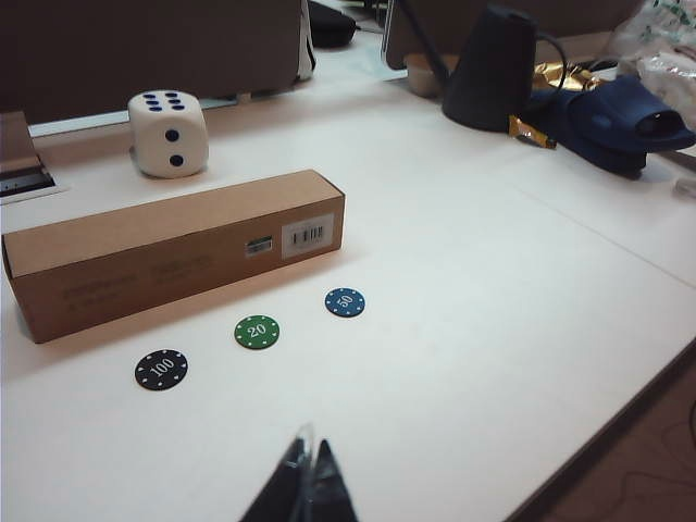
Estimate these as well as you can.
In the direction the gripper is pointing, how far off is the black chip located at 160,370?
roughly 232 mm
would 130 mm of forward travel leave the gripper short of the box located at 83,272
Return a boolean.
true
How big is the sideways gap from the hand to the green chip located at 257,332, and which way?
left by 80 mm
What's the forward offset of the green chip located at 257,332 from the fingertips along the tool axis?
roughly 280 mm
sideways offset the box located at 83,272 vs gripper
left by 206 mm
Measure the sideways offset of the black chip located at 160,370 from the jaws.
left by 147 mm
